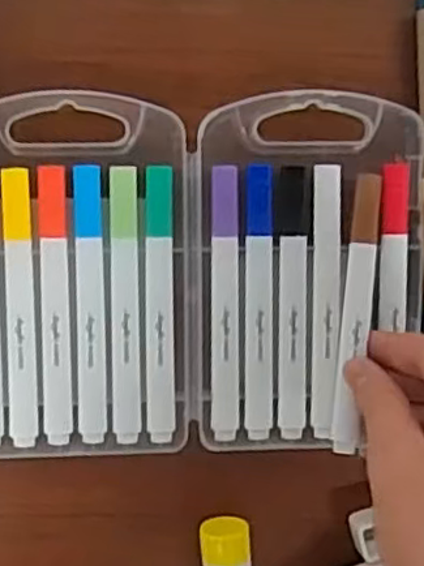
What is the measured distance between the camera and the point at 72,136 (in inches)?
13.85

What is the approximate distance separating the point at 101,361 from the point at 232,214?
9.0 cm

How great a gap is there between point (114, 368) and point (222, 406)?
0.176ft

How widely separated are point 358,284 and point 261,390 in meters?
0.066

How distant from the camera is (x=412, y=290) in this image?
14.69 inches

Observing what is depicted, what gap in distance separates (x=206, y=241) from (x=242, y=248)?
0.054 feet

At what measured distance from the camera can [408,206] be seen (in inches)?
14.51

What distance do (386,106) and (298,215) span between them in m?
0.065

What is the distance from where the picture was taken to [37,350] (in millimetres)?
357

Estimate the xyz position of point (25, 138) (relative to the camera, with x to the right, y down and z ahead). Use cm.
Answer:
(-8.3, -6.4, 35.1)

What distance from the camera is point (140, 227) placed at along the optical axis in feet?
1.167

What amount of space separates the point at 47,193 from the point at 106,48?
0.230ft

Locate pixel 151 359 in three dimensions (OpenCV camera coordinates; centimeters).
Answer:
(-2.8, 3.5, 36.4)

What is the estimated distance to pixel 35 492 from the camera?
15.17 inches

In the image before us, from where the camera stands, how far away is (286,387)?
14.75 inches

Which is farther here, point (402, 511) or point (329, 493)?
point (329, 493)

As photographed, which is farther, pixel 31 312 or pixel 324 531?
pixel 324 531

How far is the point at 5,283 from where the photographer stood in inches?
13.85

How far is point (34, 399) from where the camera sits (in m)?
0.361

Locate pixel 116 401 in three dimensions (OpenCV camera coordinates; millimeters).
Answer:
(-44, 54, 366)

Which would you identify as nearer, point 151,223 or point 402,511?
point 402,511

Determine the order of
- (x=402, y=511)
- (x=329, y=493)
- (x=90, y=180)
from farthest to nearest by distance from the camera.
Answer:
(x=329, y=493), (x=90, y=180), (x=402, y=511)

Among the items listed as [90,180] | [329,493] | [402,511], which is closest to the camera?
[402,511]
